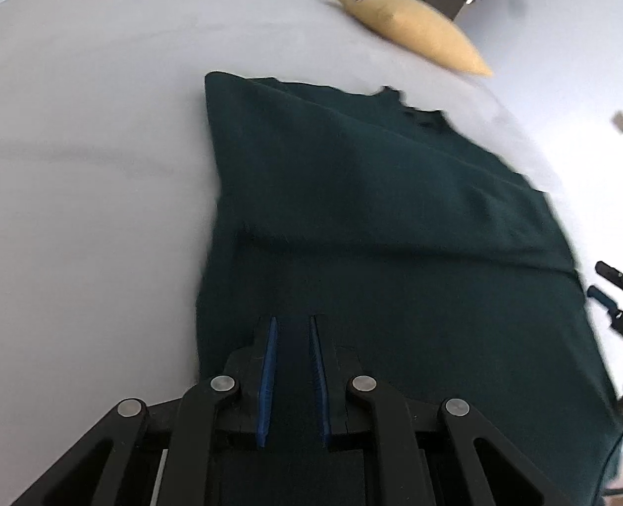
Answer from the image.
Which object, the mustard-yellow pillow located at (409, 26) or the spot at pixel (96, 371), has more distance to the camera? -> mustard-yellow pillow located at (409, 26)
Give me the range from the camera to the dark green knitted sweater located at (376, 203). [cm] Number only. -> 19.9
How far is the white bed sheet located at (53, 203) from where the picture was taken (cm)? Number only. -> 13.0
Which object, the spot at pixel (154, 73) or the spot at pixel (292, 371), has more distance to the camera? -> spot at pixel (154, 73)
